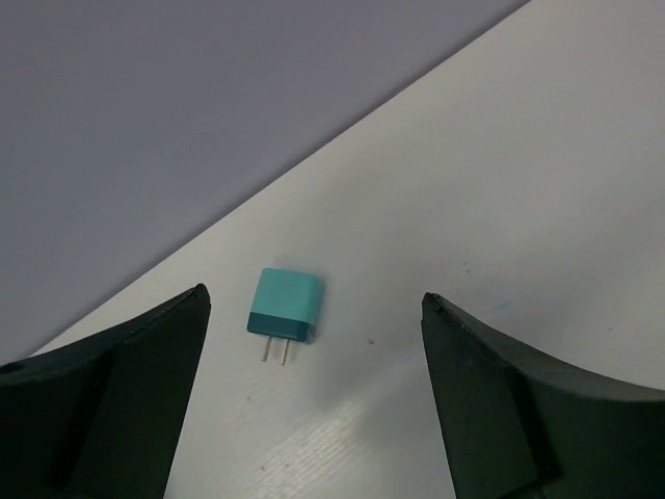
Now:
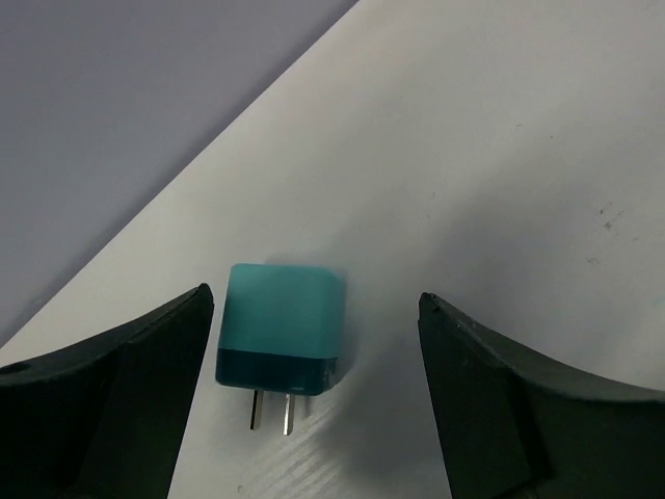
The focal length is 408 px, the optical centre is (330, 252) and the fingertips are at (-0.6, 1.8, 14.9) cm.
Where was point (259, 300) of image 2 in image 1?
[276, 288]
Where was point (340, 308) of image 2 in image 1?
[320, 298]
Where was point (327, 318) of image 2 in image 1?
[313, 302]
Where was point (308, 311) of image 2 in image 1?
[303, 296]
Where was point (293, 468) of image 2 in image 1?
[285, 389]
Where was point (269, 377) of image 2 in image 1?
[277, 329]
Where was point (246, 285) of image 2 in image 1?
[270, 279]
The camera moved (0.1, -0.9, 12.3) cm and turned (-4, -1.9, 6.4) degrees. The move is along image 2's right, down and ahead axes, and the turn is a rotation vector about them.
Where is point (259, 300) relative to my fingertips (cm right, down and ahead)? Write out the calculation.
Match in image 1: (276, 288)
Lens distortion: small
With the camera's turn undone = (276, 288) rotated by (4, 1.9, -6.4) degrees = (293, 264)
Disparity in y = 264 - 300 = -36 px
Pixels from centre = 264 - 252 = 12 px
Depth = (focal length · move down - pixels from centre · move ahead) / disparity = (408 · (-0.9) - 12 · 12.3) / (-36) = (-367.2 - 147.6) / (-36) = -514.8 / (-36) = 14.3 cm
Right of the camera = (x - centre x) · depth / focal length = (259 - 330) · 14.3 / 408 = -2.5 cm
Down from the camera = (y - centre y) · depth / focal length = (300 - 252) · 14.3 / 408 = 1.7 cm
Offset = (right, down, depth) - fingertips = (-2.5, 1.7, 14.3) - (-0.6, 1.8, 14.9) = (-1.9, -0.1, -0.6) cm
Would the fingertips close on that exact spot? yes
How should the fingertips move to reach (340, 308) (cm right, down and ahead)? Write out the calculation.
Match in image 1: (320, 298)
Lens distortion: small
With the camera's turn undone = (320, 298) rotated by (4, 1.9, -6.4) degrees = (337, 269)
Disparity in y = 269 - 308 = -39 px
Pixels from centre = 269 - 252 = 17 px
Depth = (focal length · move down - pixels from centre · move ahead) / disparity = (408 · (-0.9) - 17 · 12.3) / (-39) = (-367.2 - 209.1) / (-39) = -576.3 / (-39) = 14.8 cm
Right of the camera = (x - centre x) · depth / focal length = (340 - 330) · 14.8 / 408 = 0.4 cm
Down from the camera = (y - centre y) · depth / focal length = (308 - 252) · 14.8 / 408 = 2.0 cm
Offset = (right, down, depth) - fingertips = (0.4, 2.0, 14.8) - (-0.6, 1.8, 14.9) = (1.0, 0.2, -0.1) cm
Would the fingertips close on that exact spot? yes
